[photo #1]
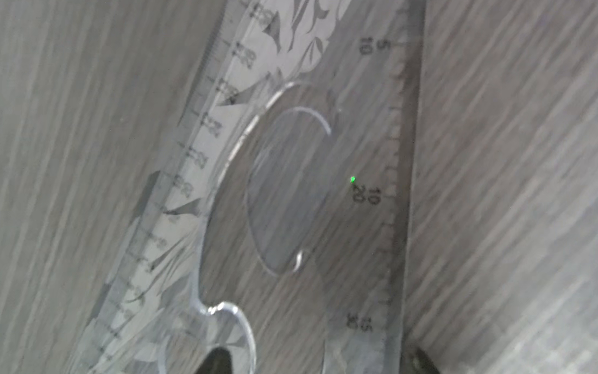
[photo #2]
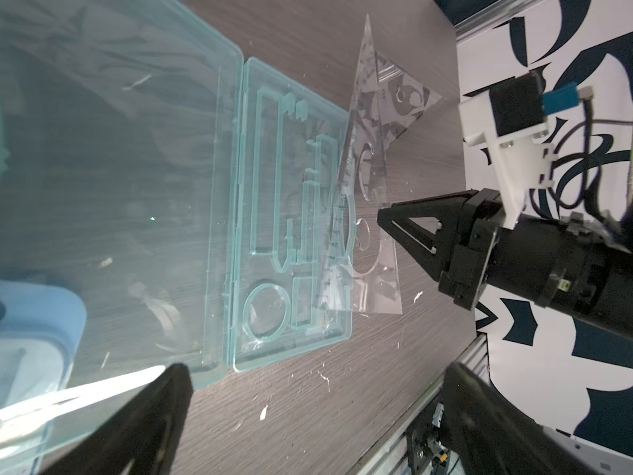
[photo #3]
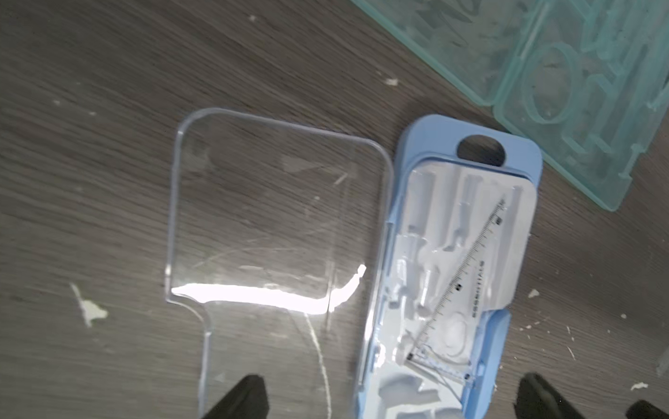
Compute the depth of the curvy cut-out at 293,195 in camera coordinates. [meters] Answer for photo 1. 0.102
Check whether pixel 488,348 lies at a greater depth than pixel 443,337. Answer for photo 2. yep
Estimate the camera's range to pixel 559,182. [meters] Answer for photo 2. 0.567
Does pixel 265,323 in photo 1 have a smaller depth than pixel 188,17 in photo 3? yep
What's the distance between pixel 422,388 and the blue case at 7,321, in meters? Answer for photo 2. 0.514
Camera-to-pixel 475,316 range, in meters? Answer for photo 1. 0.091
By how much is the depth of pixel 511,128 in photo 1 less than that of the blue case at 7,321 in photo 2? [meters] 0.059
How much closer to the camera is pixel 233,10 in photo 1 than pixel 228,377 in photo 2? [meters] 0.126
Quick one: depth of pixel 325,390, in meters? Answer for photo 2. 0.302
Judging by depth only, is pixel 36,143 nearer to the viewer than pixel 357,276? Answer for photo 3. yep
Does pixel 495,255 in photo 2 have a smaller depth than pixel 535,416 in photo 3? nope
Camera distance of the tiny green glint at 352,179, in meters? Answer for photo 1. 0.095
